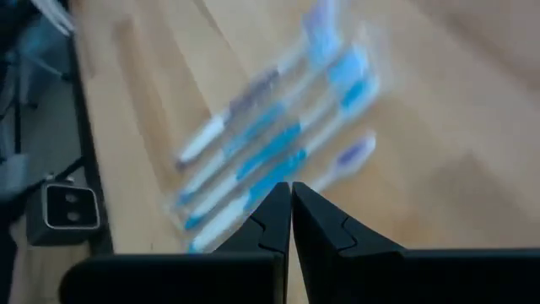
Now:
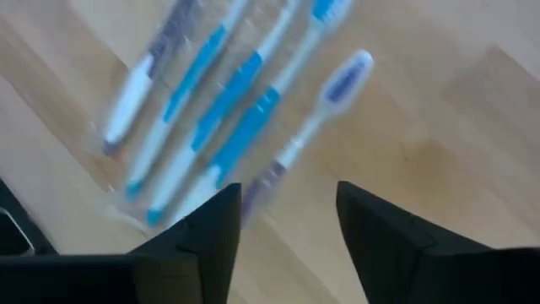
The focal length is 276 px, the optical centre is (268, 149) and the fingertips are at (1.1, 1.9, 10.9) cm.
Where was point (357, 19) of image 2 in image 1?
[371, 113]
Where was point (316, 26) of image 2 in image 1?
[342, 112]
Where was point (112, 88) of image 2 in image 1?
[195, 125]
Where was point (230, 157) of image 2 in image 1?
[261, 191]
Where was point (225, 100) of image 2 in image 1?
[269, 150]
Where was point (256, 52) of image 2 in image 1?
[298, 123]
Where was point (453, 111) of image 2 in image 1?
[434, 195]
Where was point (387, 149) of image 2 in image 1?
[379, 214]
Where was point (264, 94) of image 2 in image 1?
[296, 152]
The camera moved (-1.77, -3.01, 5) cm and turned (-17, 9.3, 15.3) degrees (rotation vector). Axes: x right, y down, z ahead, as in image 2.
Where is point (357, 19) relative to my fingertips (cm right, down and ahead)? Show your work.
Match in image 1: (371, 113)
Lens distortion: small
Corrected for the turn = (371, 113) rotated by (17, -9.3, -15.3) degrees = (305, 6)
Shift in x = 305 - 357 = -52 px
Pixels from centre = 305 - 268 = 37 px
Depth = (focal length × move right - pixels from centre × move ahead) / shift = (276 × (-1.77) - 37 × 5) / (-52) = (-488.52 - 185) / (-52) = -673.52 / (-52) = 13.0 cm
Right of the camera = (x - centre x) × depth / focal length = (357 - 268) × 13.0 / 276 = 4.2 cm
Down from the camera = (y - centre y) × depth / focal length = (19 - 149) × 13.0 / 276 = -6.1 cm
Offset = (right, down, depth) - fingertips = (4.2, -6.1, 13.0) - (1.1, 1.9, 10.9) = (3.1, -8.0, 2.1) cm
Between the fingers? no
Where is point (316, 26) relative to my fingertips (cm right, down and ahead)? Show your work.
Match in image 1: (342, 112)
Lens distortion: small
Corrected for the turn = (342, 112) rotated by (17, -9.3, -15.3) degrees = (276, 11)
Shift in x = 276 - 316 = -40 px
Pixels from centre = 276 - 268 = 8 px
Depth = (focal length × move right - pixels from centre × move ahead) / shift = (276 × (-1.77) - 8 × 5) / (-40) = (-488.52 - 40) / (-40) = -528.52 / (-40) = 13.2 cm
Right of the camera = (x - centre x) × depth / focal length = (316 - 268) × 13.2 / 276 = 2.3 cm
Down from the camera = (y - centre y) × depth / focal length = (26 - 149) × 13.2 / 276 = -5.9 cm
Offset = (right, down, depth) - fingertips = (2.3, -5.9, 13.2) - (1.1, 1.9, 10.9) = (1.2, -7.8, 2.3) cm
Between the fingers? no
